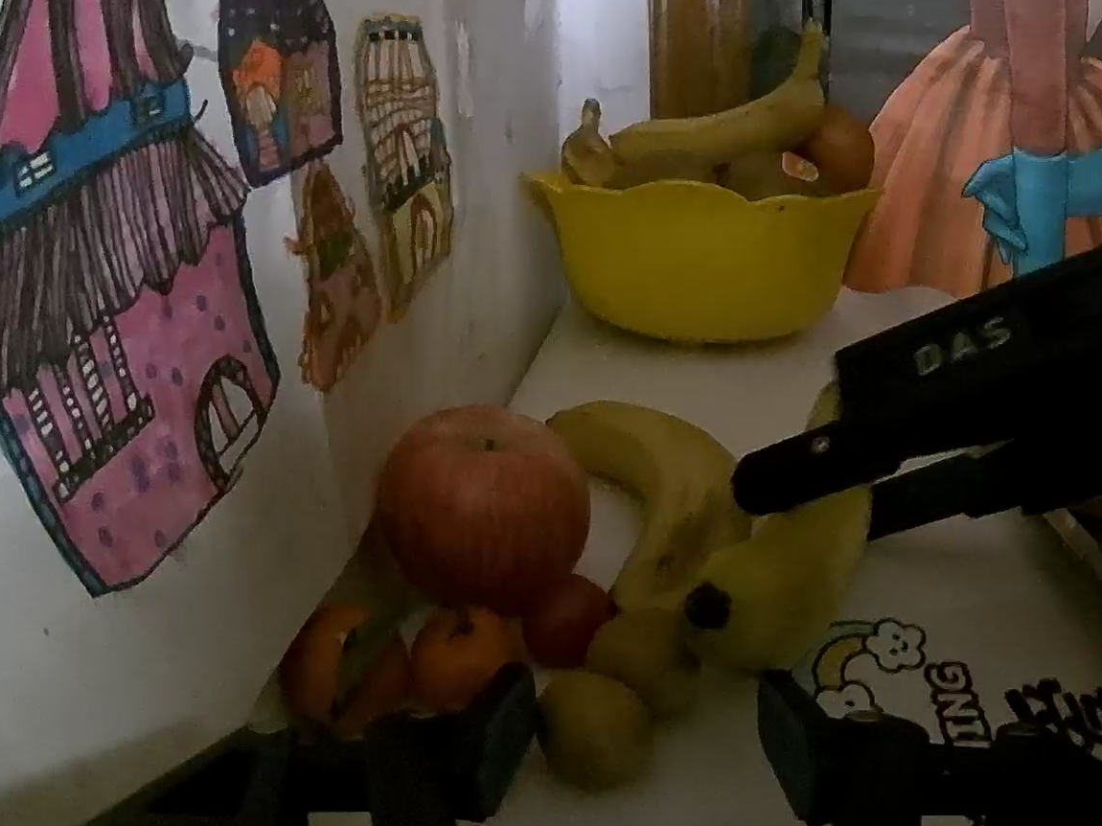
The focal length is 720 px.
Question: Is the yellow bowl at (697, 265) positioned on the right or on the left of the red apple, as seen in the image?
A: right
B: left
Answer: A: right

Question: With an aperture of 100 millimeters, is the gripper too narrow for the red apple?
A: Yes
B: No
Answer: B: No

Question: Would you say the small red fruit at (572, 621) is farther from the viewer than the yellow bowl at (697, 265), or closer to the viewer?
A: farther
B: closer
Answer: B: closer

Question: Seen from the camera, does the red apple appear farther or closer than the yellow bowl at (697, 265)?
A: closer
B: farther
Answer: A: closer

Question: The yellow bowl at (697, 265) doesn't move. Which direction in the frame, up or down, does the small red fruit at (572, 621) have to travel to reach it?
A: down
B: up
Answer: B: up

